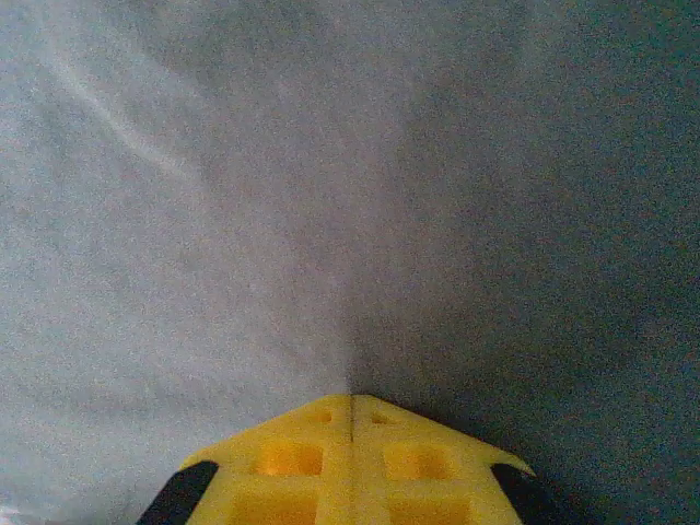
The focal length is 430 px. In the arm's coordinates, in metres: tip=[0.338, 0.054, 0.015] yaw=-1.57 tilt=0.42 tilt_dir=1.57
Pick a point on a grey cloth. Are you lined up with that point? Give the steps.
Grey cloth: pixel (276, 205)
Where the gripper would land: (355, 413)
Gap right in the picture ≈ -0.015 m
Gap up in the picture ≈ 0.046 m
Picture right, in the arm's axes = (cos(yaw), sin(yaw)) = (cos(-1.57), sin(-1.57)) = (0.001, -1.000)
Picture up, in the arm's axes = (-sin(yaw), cos(yaw)) = (1.000, 0.001)
Move = gap right × picture right + gap up × picture up = -0.015 × (0.001, -1.000) + 0.046 × (1.000, 0.001) = (0.046, 0.015) m
New position = tip + move = (0.338, 0.054) + (0.046, 0.015) = (0.384, 0.069) m
Distance to move = √(0.046² + 0.015²) = 0.048 m
Lined up (within 0.02 m)? 0.048 ≥ 0.02, so no
